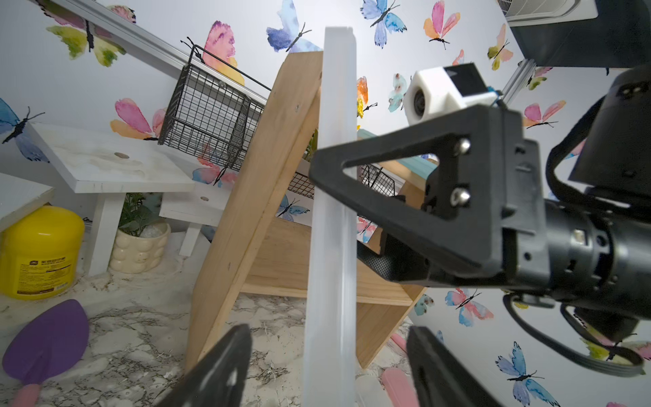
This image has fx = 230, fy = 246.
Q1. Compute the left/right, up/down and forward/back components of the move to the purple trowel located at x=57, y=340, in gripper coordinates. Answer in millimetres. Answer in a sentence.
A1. The fingertips will meet the purple trowel located at x=57, y=340 after a gripper-frame move of 371 mm left, 204 mm down and 140 mm forward.

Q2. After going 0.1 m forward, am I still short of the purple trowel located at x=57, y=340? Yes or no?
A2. Yes.

